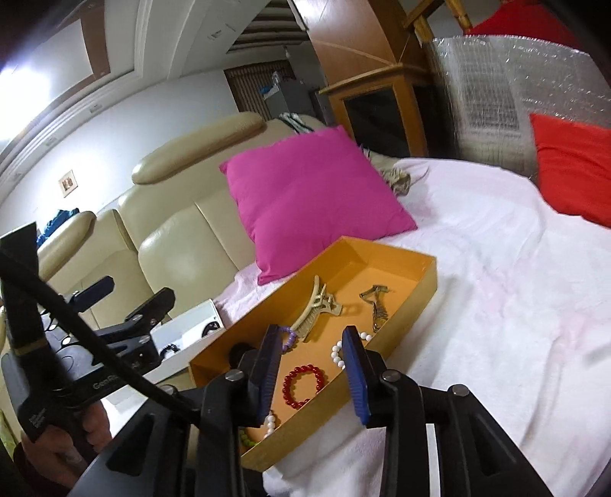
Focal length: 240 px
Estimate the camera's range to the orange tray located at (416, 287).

approximately 27 centimeters

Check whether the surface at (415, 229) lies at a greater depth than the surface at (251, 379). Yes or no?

yes

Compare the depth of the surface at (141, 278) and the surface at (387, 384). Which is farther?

the surface at (141, 278)

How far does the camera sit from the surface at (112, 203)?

approximately 269 centimeters

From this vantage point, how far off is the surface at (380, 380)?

approximately 8 centimeters

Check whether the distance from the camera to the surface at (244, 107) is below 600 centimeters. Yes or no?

yes

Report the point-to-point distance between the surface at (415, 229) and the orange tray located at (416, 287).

approximately 29 centimeters

